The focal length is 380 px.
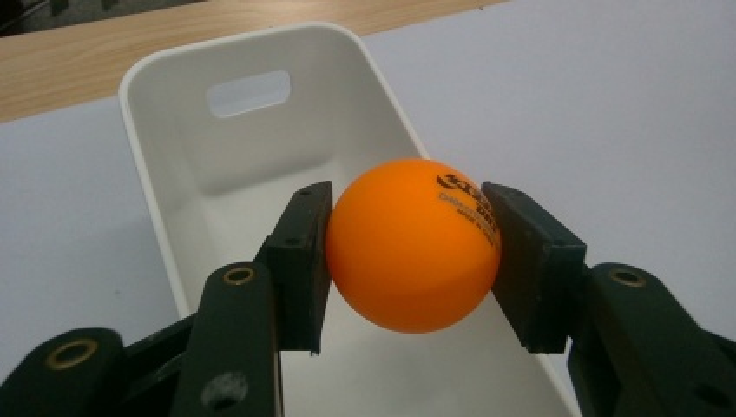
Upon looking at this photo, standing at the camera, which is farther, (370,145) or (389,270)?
(370,145)

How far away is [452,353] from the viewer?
188 millimetres

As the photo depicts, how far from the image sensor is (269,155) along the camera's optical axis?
0.223 m

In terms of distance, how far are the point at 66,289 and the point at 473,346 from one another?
0.716 feet

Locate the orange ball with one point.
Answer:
[414,244]

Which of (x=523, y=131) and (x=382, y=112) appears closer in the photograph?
(x=382, y=112)

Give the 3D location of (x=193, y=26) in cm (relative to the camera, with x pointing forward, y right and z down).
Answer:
(31.5, -14.7, -15.3)

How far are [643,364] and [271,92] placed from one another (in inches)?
10.70

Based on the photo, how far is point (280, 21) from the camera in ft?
1.099

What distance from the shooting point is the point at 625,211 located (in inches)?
10.42

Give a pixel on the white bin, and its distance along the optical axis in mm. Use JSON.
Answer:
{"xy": [174, 148], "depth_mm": 184}

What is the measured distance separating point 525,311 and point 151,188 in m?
0.119

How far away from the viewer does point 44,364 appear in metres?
0.055

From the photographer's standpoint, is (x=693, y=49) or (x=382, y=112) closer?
(x=382, y=112)

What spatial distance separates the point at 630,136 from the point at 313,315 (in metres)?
0.319

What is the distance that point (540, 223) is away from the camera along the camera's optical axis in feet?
0.266

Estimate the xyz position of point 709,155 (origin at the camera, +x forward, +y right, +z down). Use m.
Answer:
(0.296, 0.270, -0.042)

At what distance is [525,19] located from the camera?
34.3 centimetres

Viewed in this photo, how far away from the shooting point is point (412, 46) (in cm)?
31.4
